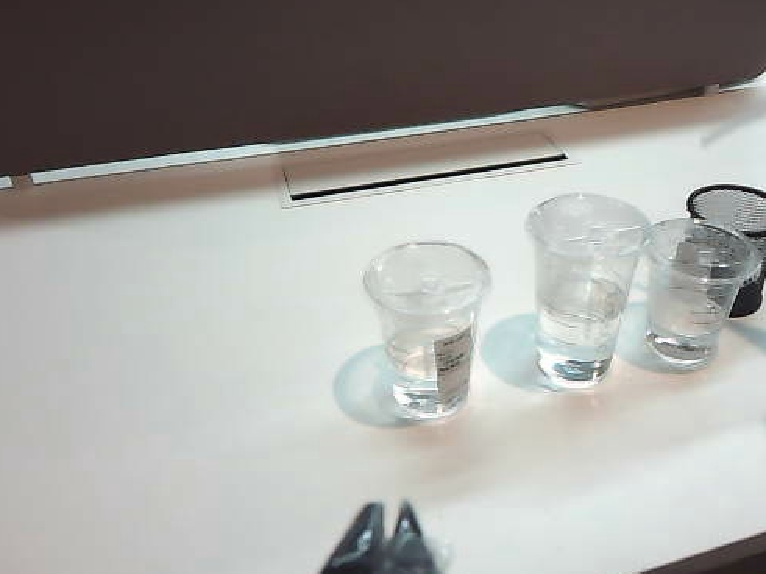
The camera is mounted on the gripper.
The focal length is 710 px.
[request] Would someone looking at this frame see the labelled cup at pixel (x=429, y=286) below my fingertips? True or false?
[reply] false
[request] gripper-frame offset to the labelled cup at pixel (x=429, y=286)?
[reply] 1.5 cm to the left, 19.9 cm down and 38.0 cm forward
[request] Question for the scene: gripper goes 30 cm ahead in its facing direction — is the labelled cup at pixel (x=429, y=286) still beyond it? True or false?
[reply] true
